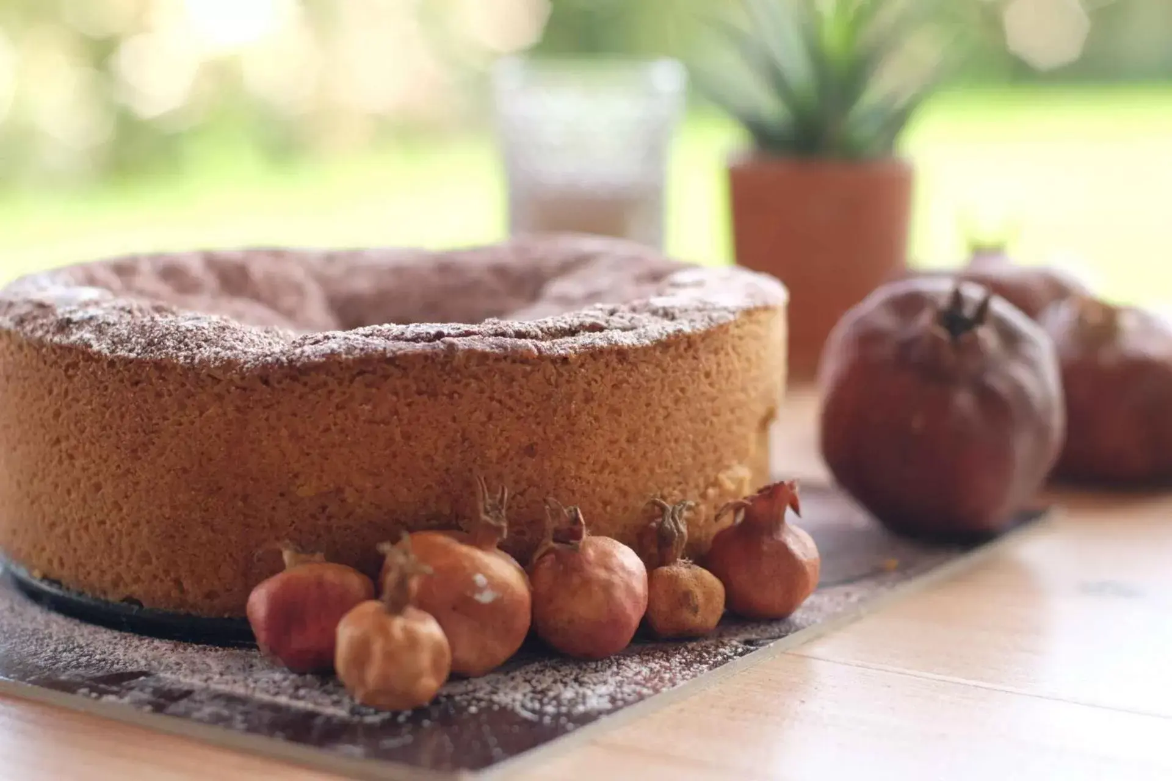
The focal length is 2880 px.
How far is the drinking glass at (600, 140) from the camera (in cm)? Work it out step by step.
Edges: (492, 102), (682, 102)
Physical size ≈ 7.7 cm
Apparent size = 682 − 492 = 190 px
Distance from the camera = focal length × physical size ÷ apparent size = 2880 × 7.7 ÷ 190 = 116.7 cm
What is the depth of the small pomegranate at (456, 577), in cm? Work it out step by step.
Edges: (478, 478), (519, 648)
Physical size ≈ 4.7 cm
Apparent size = √((519 − 478)² + (648 − 478)²) = 175 px
Distance from the camera = focal length × physical size ÷ apparent size = 2880 × 4.7 ÷ 175 = 77.3 cm
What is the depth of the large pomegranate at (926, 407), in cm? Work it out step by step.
Edges: (941, 276), (941, 538)
Physical size ≈ 8.3 cm
Apparent size = 538 − 276 = 262 px
Distance from the camera = focal length × physical size ÷ apparent size = 2880 × 8.3 ÷ 262 = 91.2 cm
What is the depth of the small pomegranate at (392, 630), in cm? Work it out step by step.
Edges: (400, 534), (399, 710)
Physical size ≈ 4.6 cm
Apparent size = √((400 − 399)² + (710 − 534)²) = 176 px
Distance from the camera = focal length × physical size ÷ apparent size = 2880 × 4.6 ÷ 176 = 75.3 cm
